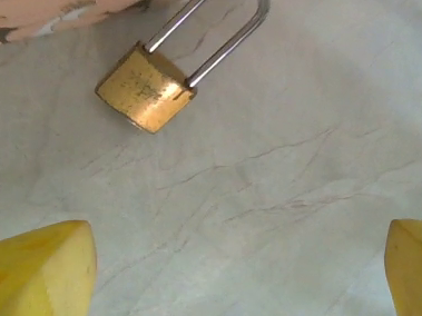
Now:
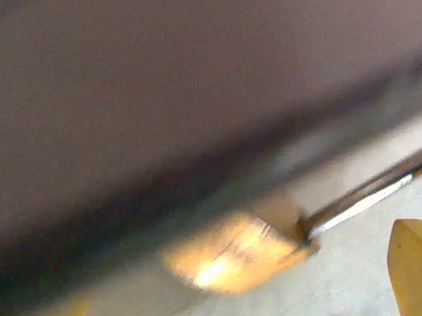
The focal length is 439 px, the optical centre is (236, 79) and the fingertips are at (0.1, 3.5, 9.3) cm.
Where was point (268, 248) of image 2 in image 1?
[166, 88]
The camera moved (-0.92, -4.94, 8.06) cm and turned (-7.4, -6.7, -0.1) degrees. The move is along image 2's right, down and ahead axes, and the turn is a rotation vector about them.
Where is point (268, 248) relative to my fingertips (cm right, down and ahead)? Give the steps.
Same point in image 1: (166, 88)
Lens distortion: small
Without the rotation = (166, 88) rotated by (7.4, 6.7, 0.1) degrees = (218, 31)
Parallax in y = 31 - 248 = -217 px
Pixels from centre = 31 - 79 = -48 px
Depth = (focal length × move down - pixels from centre × move ahead) / parallax = (439 × (-4.94) - (-48) × 8.06) / (-217) = (-2168.66 - (-386.88)) / (-217) = -1781.78 / (-217) = 8.2 cm
Right of the camera = (x - centre x) × depth / focal length = (268 - 236) × 8.2 / 439 = 0.6 cm
Down from the camera = (y - centre y) × depth / focal length = (248 - 79) × 8.2 / 439 = 3.2 cm
From the fingertips = (right, down, depth) - fingertips = (0.6, 3.2, 8.2) - (0.1, 3.5, 9.3) = (0.5, -0.3, -1.1) cm
Would closing now pinch that exact spot? yes
